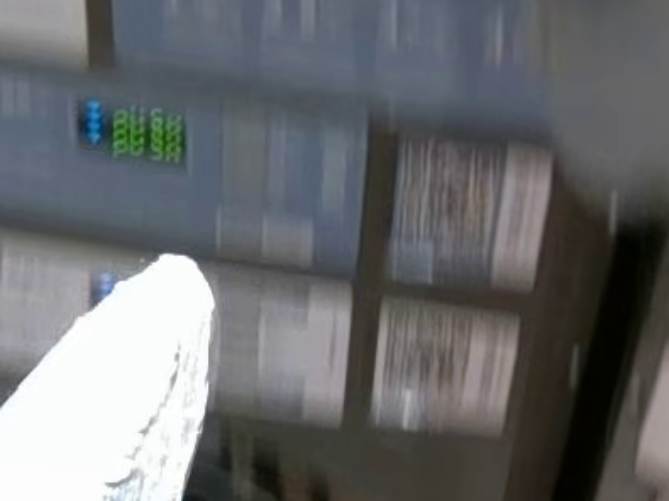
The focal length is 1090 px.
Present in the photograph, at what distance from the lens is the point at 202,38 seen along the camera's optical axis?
705 millimetres

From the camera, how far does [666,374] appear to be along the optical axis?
0.768 meters

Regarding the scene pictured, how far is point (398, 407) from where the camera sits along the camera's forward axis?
83.9 cm

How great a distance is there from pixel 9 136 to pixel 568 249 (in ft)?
1.219

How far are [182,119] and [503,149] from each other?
20.4 cm

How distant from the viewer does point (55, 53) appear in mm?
730

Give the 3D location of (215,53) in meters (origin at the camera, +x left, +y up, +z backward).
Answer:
(0.069, 0.119, -0.708)

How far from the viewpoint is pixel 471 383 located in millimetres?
817

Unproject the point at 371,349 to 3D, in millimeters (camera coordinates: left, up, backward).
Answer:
(-28, -72, -813)

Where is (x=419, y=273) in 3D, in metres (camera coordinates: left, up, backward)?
(-0.059, -0.016, -0.772)

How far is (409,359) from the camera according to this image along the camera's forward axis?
813 millimetres

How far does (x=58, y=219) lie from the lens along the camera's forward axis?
797 mm

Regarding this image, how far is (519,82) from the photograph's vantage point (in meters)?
0.682

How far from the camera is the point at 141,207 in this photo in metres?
0.778
